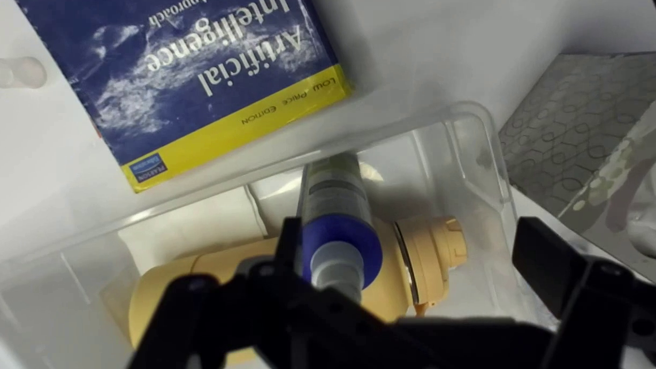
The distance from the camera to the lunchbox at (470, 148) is 267 millimeters.
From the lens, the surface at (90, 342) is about 302 millimeters away.
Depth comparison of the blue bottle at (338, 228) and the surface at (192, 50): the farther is the surface at (192, 50).
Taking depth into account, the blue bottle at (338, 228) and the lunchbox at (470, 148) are 125 millimeters apart.
